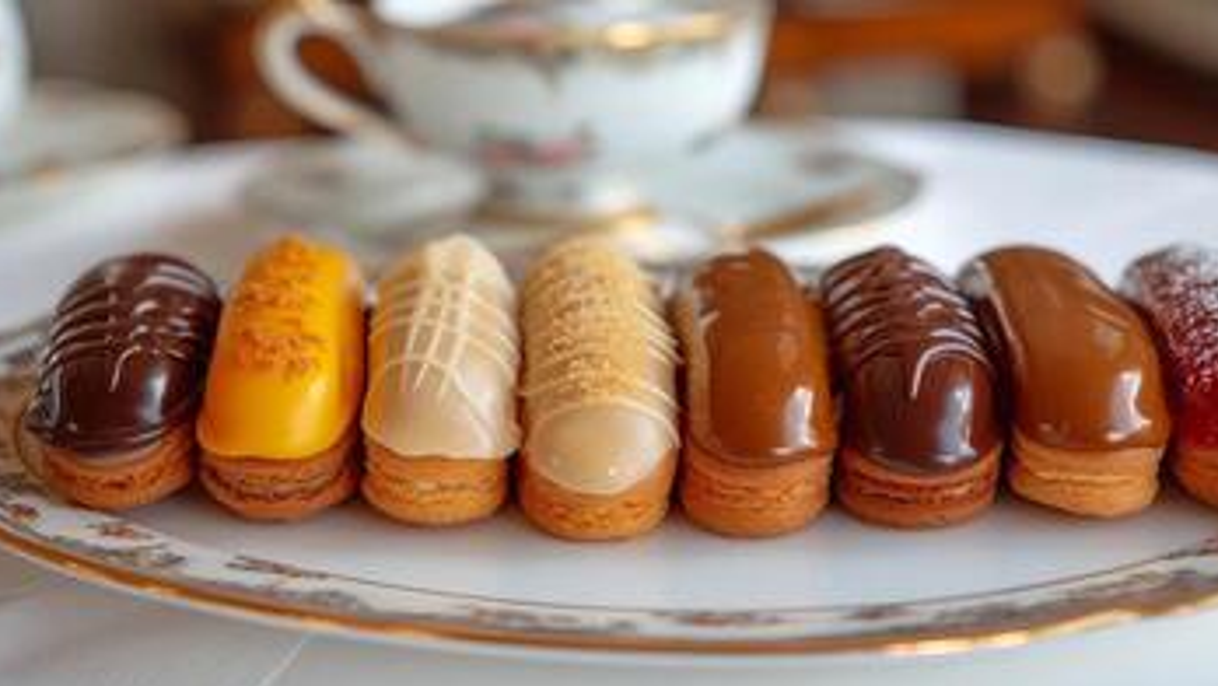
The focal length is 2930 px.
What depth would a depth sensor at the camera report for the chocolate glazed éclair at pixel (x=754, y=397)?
0.512 m
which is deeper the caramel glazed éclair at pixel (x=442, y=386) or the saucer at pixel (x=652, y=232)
The saucer
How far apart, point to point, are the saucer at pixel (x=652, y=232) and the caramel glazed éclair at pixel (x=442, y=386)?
0.223 m
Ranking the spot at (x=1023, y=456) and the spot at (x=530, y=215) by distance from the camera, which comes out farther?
The spot at (x=530, y=215)
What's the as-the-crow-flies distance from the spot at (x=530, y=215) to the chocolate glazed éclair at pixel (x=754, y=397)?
0.229 m
